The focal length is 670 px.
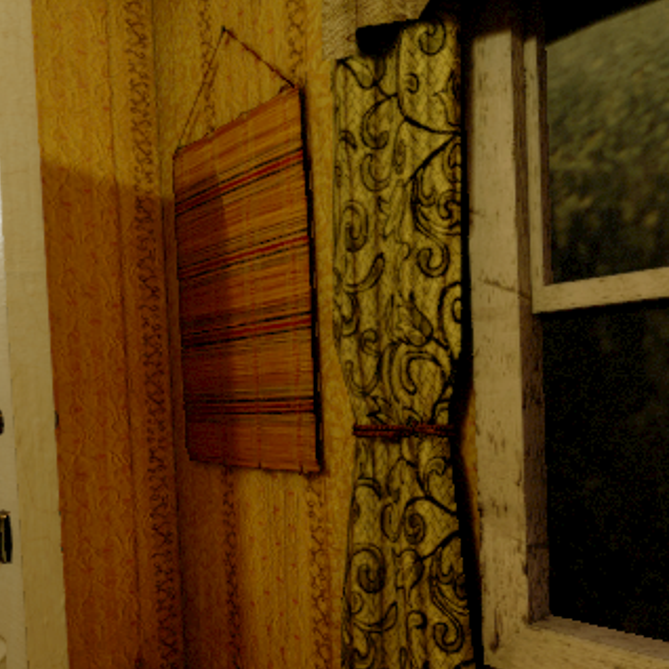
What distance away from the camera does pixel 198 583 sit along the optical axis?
8.23 feet

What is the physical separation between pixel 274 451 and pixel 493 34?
1.29m

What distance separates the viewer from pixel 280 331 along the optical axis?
210 cm

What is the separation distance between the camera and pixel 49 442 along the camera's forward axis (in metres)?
1.35

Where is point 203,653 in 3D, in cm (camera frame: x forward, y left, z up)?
(248, 49, -121)

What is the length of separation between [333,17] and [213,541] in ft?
5.65

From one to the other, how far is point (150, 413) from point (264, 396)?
2.17 ft

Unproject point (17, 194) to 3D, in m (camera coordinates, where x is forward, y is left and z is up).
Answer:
(1.38, 0.59, 0.25)

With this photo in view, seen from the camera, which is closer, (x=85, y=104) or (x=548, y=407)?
(x=548, y=407)

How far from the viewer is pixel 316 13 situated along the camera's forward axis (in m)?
2.05

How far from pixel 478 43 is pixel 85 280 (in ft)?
5.23

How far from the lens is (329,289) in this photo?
198 cm

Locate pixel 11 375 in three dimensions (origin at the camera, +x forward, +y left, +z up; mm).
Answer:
(1328, 596, -87)

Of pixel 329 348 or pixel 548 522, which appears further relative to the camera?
pixel 329 348

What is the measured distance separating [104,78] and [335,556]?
6.23ft

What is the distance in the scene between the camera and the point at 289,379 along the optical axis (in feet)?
6.76

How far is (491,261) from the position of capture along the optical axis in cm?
152

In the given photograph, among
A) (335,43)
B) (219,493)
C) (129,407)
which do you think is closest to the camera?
(335,43)

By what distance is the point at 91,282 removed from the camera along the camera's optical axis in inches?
99.6

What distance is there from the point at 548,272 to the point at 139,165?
69.1 inches

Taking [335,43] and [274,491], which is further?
[274,491]

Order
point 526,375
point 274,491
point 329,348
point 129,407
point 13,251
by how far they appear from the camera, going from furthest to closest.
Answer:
1. point 129,407
2. point 274,491
3. point 329,348
4. point 526,375
5. point 13,251

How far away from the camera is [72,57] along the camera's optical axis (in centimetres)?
259
